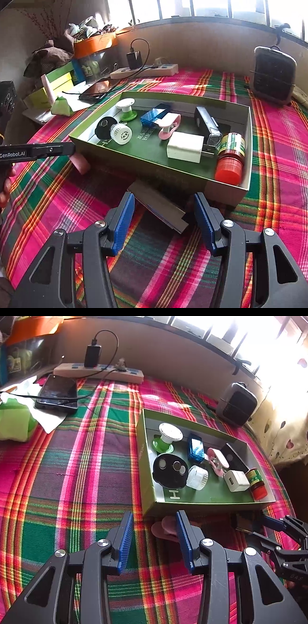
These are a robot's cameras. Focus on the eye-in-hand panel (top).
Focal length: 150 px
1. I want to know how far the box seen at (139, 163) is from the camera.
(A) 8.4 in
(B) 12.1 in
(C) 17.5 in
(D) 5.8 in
(D)
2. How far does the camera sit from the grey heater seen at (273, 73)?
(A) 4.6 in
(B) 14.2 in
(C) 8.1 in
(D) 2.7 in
(C)
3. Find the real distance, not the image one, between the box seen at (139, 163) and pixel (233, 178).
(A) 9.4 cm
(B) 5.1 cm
(A)
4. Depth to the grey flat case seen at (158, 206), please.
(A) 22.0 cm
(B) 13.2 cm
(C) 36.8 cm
(B)
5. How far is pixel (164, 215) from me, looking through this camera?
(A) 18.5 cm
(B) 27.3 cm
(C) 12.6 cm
(C)
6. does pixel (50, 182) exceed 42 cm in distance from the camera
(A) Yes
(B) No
(B)
